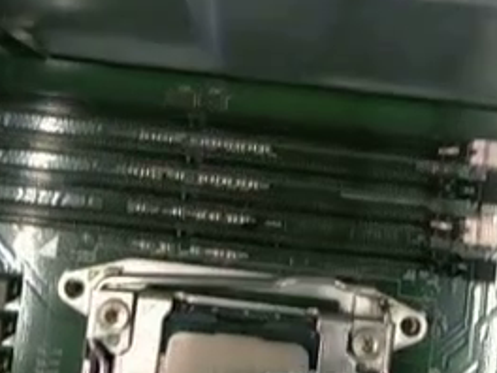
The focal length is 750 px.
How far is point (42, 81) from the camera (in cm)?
20.9
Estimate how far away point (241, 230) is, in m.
0.208
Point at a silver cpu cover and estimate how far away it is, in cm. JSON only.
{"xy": [185, 340], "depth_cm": 19.9}
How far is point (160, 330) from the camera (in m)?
0.201
